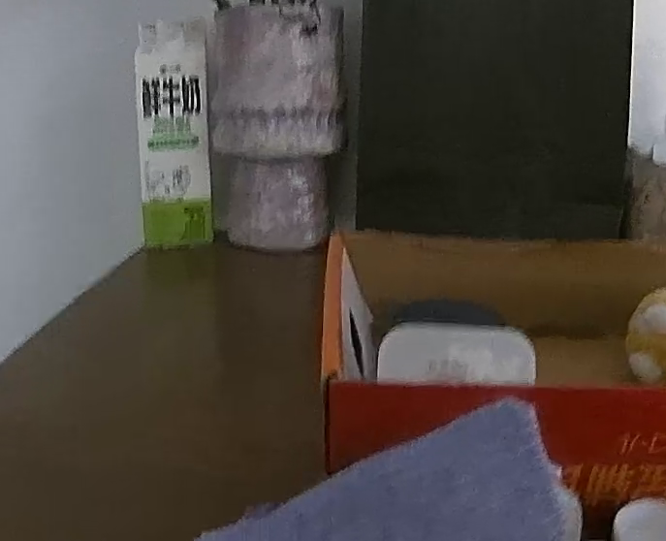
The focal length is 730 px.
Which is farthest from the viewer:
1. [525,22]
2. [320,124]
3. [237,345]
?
[320,124]

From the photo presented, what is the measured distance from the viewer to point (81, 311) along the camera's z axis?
55.5 cm

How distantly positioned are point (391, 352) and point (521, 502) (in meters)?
0.09

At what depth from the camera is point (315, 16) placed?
0.65 meters

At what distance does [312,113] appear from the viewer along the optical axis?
2.212 feet

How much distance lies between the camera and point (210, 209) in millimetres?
735

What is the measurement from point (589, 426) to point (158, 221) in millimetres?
552

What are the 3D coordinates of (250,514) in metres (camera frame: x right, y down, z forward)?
(-0.032, 0.094, 0.269)

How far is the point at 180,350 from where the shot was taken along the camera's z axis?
1.583 feet

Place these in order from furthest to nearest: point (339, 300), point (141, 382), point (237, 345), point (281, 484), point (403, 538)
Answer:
point (237, 345), point (141, 382), point (339, 300), point (281, 484), point (403, 538)

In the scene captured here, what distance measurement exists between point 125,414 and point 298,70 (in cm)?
38.3

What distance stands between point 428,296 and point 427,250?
0.03 meters

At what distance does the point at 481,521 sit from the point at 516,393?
0.06 meters

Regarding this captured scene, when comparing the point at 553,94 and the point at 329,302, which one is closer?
the point at 329,302

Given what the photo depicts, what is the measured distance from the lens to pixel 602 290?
0.49 m

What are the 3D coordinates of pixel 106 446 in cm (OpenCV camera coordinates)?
(-12.1, 9.0, 36.2)

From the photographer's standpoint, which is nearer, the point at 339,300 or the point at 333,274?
the point at 339,300

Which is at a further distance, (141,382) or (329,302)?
(141,382)

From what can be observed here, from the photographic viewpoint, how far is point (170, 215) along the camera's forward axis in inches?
28.72

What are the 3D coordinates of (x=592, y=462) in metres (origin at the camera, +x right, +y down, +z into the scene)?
(0.106, 0.076, 0.273)

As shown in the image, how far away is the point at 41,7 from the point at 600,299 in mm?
697

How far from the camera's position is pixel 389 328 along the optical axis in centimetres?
49.4

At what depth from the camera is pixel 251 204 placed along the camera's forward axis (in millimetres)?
712
